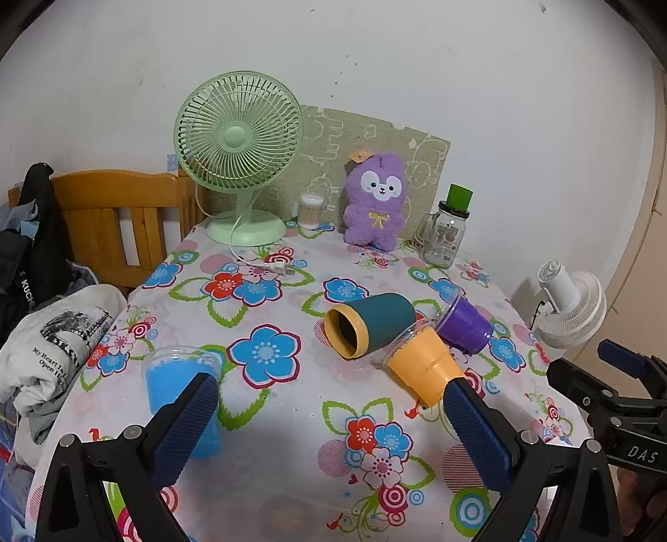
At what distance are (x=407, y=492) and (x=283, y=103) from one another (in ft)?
1.72

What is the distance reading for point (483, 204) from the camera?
2.202ft

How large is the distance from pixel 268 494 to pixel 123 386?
0.618ft

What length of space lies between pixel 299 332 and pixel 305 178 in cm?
41.8

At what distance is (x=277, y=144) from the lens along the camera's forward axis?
0.41m

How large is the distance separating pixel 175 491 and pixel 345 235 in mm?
559

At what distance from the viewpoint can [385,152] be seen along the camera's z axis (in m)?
0.59

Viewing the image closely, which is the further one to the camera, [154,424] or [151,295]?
[151,295]

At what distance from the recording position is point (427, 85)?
512 millimetres

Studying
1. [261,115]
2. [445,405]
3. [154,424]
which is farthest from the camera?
[261,115]

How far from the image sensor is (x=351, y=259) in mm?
539

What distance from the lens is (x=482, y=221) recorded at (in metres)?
0.69

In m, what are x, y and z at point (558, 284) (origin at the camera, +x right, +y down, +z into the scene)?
(0.670, 0.021, 0.605)

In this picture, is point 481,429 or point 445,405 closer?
point 481,429

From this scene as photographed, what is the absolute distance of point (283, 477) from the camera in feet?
0.58

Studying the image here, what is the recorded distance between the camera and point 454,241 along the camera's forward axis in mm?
555

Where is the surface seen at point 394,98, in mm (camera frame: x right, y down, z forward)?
(142, -406, 534)

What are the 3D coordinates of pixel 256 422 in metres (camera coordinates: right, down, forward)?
(-0.073, 0.141, 0.219)

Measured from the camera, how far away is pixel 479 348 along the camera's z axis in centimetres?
33.5

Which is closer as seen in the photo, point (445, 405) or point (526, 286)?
point (445, 405)

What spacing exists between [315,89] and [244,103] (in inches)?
9.60

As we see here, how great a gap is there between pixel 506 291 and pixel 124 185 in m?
1.23

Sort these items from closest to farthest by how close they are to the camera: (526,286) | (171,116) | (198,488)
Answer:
(198,488), (171,116), (526,286)
